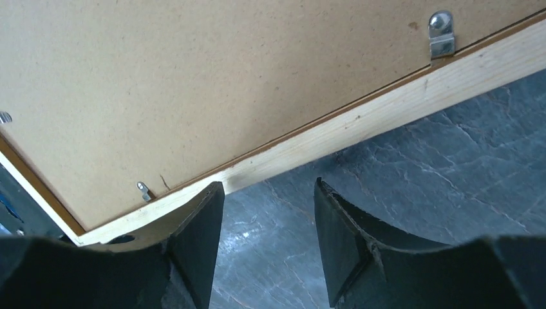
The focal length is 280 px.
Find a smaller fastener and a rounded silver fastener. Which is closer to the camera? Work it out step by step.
Smaller fastener: at (143, 190), depth ≈ 21.5 cm
Rounded silver fastener: at (440, 32), depth ≈ 10.7 cm
Depths: 10.7 < 21.5
Answer: rounded silver fastener
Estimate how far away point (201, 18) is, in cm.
13.5
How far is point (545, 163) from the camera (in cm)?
11.8
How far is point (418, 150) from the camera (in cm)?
13.4
